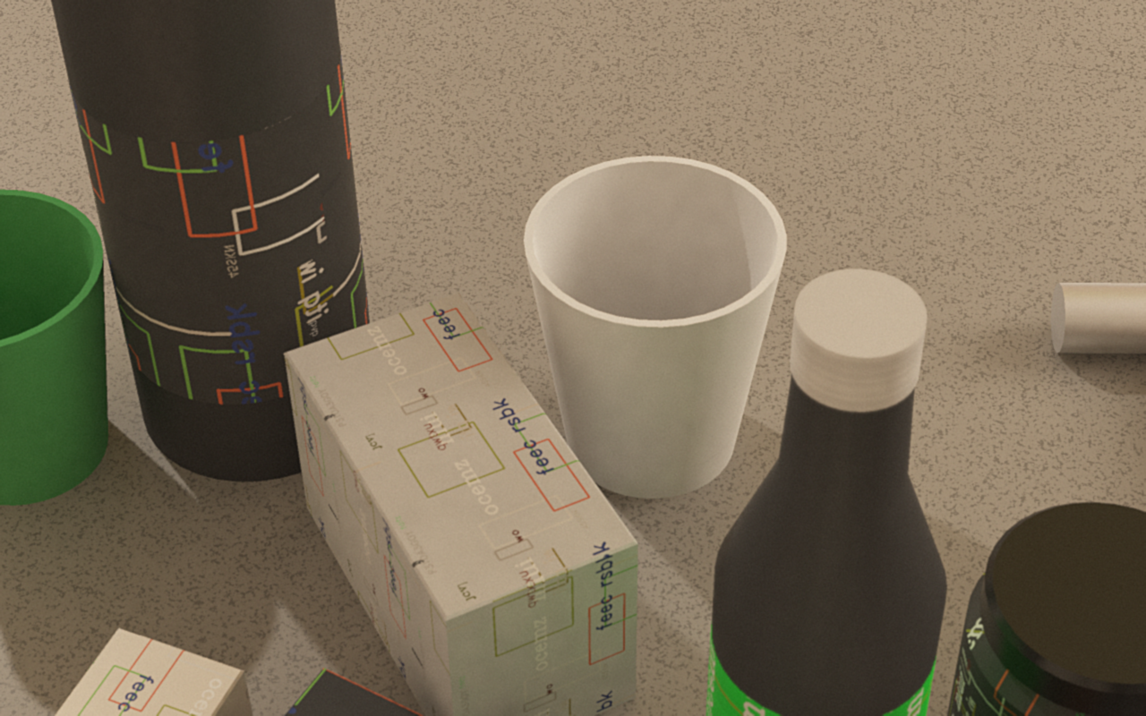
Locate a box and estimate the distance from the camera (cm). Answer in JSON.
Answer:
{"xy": [465, 519], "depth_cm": 63.4}

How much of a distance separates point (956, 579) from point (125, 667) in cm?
28.1

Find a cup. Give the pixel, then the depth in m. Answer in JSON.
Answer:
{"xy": [654, 266], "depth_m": 0.756}

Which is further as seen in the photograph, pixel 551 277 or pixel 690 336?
pixel 551 277

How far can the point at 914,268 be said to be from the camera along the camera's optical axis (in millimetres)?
833

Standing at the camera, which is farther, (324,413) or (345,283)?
(345,283)

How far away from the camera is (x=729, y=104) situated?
35.94 inches

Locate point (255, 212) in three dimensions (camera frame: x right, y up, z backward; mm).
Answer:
(-102, 47, -670)

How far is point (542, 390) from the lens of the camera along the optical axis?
0.79 m

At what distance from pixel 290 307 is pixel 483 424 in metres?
0.09

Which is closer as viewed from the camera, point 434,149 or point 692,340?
point 692,340

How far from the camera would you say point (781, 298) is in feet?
2.69

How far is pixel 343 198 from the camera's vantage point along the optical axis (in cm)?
70.1

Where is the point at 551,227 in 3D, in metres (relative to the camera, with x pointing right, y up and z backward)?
(-0.007, 0.045, -0.721)

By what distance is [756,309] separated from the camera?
685 millimetres

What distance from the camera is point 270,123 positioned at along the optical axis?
0.65 metres

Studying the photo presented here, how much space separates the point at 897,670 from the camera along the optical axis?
0.52 m

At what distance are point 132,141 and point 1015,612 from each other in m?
0.30

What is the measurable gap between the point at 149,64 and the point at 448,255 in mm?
234
